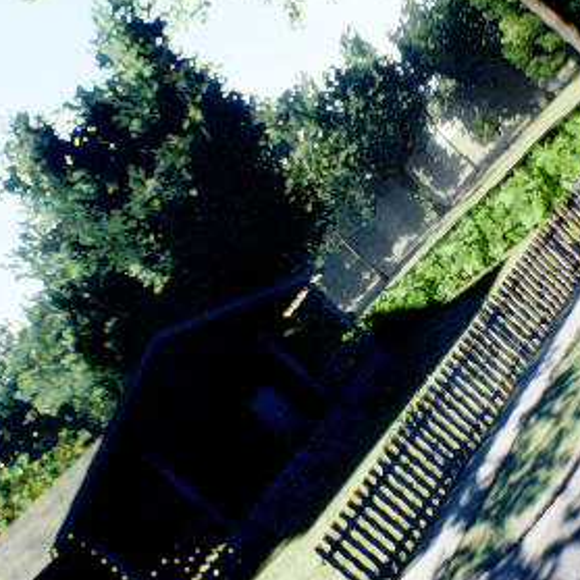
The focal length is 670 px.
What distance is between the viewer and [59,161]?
3955 cm

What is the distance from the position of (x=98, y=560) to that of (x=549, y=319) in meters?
18.0

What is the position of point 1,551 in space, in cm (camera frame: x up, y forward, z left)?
(-917, 2630, 962)

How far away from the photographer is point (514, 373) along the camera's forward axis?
37.4 ft

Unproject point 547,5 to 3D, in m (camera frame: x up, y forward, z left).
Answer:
(8.48, 18.50, -7.66)

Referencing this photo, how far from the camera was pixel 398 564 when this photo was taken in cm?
969

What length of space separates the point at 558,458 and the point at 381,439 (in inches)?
407

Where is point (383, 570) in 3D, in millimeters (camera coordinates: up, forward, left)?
(-4075, 9615, -1421)

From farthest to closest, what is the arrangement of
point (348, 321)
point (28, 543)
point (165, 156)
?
point (165, 156), point (28, 543), point (348, 321)

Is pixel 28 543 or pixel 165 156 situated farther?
pixel 165 156

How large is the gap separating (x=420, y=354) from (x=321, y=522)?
746cm

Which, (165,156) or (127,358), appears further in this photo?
(127,358)

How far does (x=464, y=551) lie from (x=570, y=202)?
826 cm

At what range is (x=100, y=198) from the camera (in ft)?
135

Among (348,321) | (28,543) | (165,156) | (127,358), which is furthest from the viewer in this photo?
(127,358)

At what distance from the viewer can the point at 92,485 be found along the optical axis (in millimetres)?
19798

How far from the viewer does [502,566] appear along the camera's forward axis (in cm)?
714

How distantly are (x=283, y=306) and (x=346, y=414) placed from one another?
4.21m

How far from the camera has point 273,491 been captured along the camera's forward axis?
20441mm

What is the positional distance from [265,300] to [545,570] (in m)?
17.2

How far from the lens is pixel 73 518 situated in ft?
62.1

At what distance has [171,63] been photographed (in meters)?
42.0
